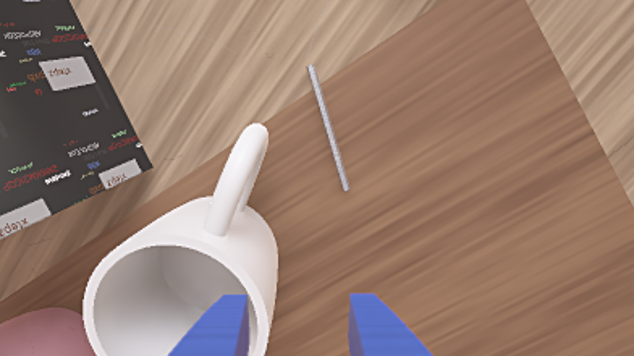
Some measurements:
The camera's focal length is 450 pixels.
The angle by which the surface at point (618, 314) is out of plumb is 90°.
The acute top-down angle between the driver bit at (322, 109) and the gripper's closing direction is 73°.
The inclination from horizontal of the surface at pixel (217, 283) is 0°.
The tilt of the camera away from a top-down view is 12°.
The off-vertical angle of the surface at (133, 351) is 1°.
